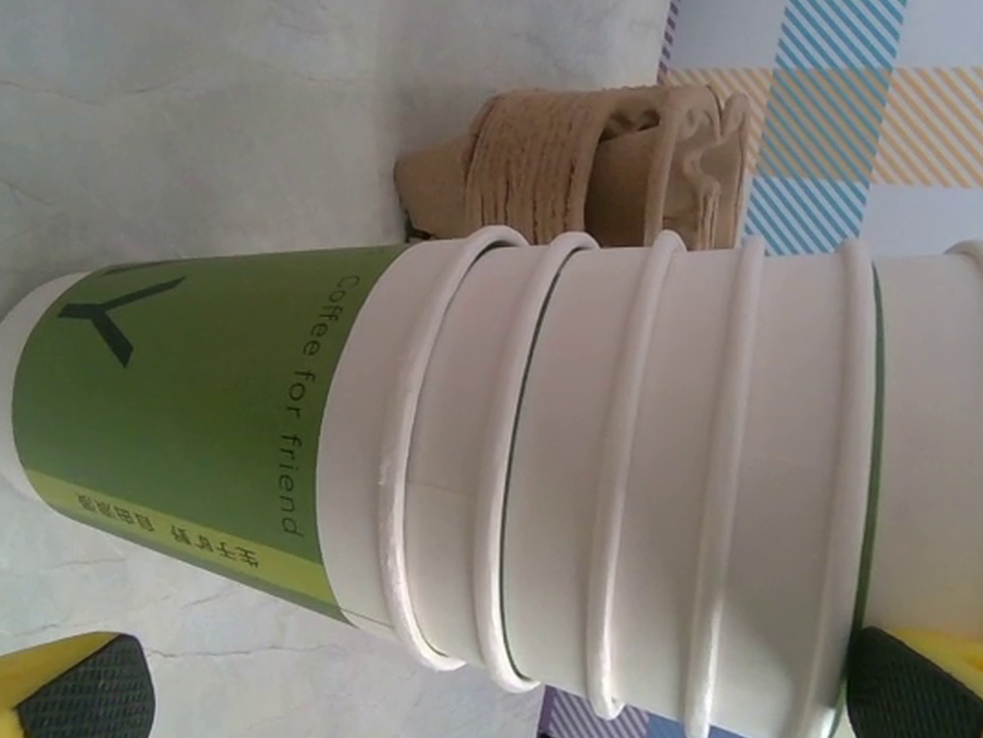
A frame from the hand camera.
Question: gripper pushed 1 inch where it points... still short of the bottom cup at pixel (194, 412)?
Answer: yes

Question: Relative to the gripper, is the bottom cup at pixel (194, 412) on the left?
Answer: yes

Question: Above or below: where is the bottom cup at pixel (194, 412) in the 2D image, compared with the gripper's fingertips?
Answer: above

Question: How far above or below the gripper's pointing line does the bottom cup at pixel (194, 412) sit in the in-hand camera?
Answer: 0.6 inches up

